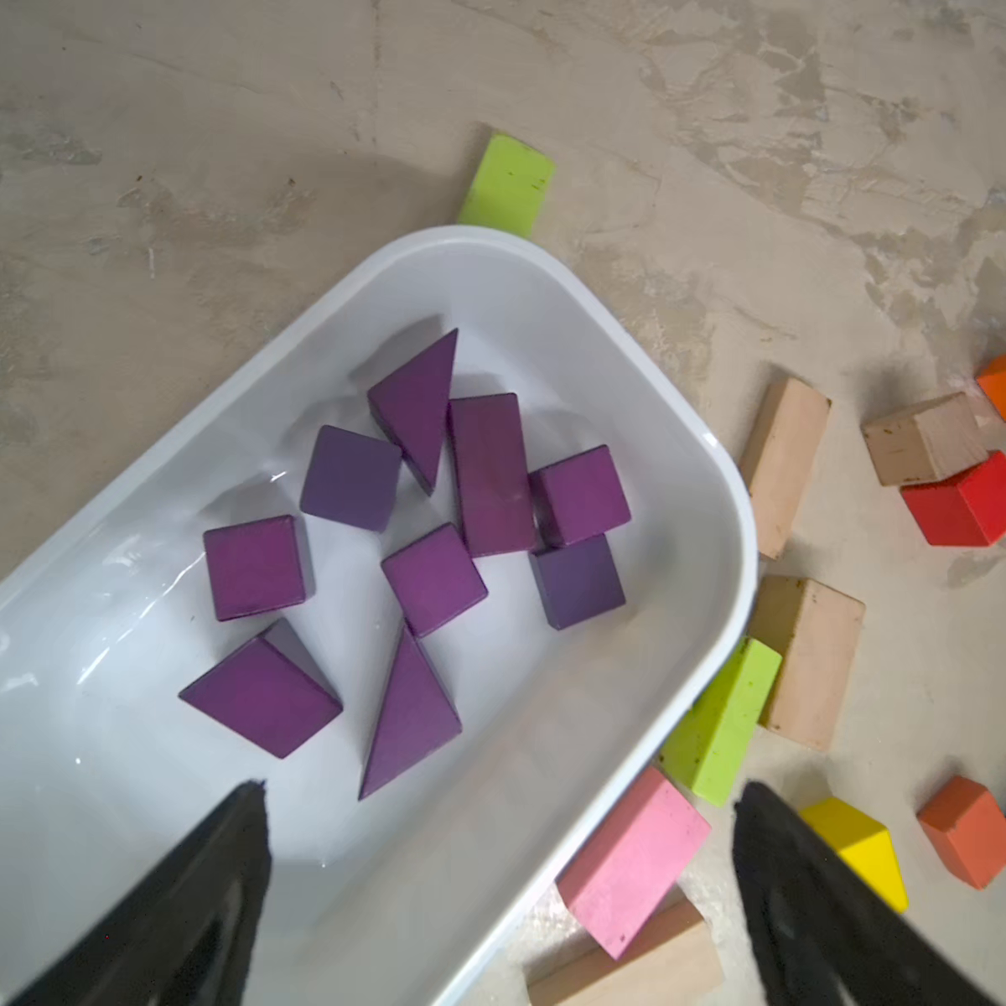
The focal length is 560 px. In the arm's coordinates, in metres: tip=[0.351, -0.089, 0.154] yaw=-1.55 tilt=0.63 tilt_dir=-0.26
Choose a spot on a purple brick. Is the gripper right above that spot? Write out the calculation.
Purple brick: at (484, 421)
Where the gripper would land: (443, 674)
Error right in the image ~ 0.015 m
Error up in the image ~ 0.091 m
Image right, in the arm's axes = (cos(yaw), sin(yaw)) = (cos(-1.55), sin(-1.55)) = (0.021, -1.000)
Image up, in the arm's axes = (-sin(yaw), cos(yaw)) = (1.000, 0.021)
Move = error right * image right + error up * image up = 0.015 * (0.021, -1.000) + 0.091 * (1.000, 0.021) = (0.091, -0.013) m
Goal = tip + move = (0.351, -0.089) + (0.091, -0.013) = (0.442, -0.102) m
Length of the move = sqrt(0.091**2 + (-0.013)**2) = 0.092 m
Lined up (within 0.02 m)? 0.092 >= 0.02, so no
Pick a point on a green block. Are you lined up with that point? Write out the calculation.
Green block: at (702, 756)
Where the gripper would land: (443, 674)
Error right in the image ~ 0.098 m
Error up in the image ~ -0.030 m
Image right, in the arm's axes = (cos(yaw), sin(yaw)) = (cos(-1.55), sin(-1.55)) = (0.021, -1.000)
Image up, in the arm's axes = (-sin(yaw), cos(yaw)) = (1.000, 0.021)
Move = error right * image right + error up * image up = 0.098 * (0.021, -1.000) + (-0.030) * (1.000, 0.021) = (-0.028, -0.099) m
Goal = tip + move = (0.351, -0.089) + (-0.028, -0.099) = (0.323, -0.188) m
Length of the move = sqrt((-0.028)**2 + (-0.099)**2) = 0.103 m
Lined up (within 0.02 m)? 0.103 >= 0.02, so no
